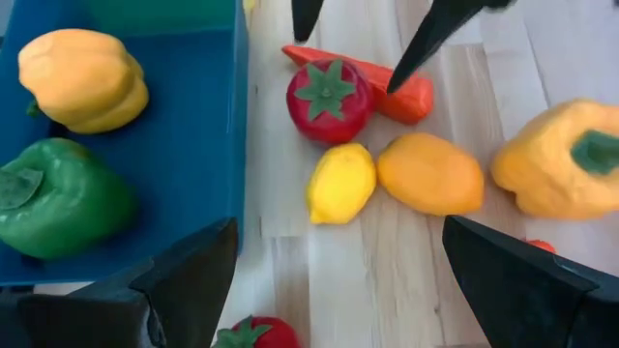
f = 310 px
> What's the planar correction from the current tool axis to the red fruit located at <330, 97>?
right 0.2 centimetres, up 3.3 centimetres
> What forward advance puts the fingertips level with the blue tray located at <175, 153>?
about 17.7 centimetres
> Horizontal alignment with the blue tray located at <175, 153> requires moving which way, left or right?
left
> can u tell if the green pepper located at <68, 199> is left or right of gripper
left
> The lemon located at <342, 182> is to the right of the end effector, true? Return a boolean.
true
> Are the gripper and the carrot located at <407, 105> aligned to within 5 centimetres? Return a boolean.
false
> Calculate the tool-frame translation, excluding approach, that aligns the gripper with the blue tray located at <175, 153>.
left 13.5 centimetres, down 2.1 centimetres
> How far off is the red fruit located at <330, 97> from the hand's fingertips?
about 13.8 centimetres
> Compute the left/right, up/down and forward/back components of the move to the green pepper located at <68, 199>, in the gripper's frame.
left 16.5 centimetres, down 2.5 centimetres, forward 8.3 centimetres
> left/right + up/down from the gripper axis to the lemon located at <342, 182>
right 1.1 centimetres, down 2.4 centimetres
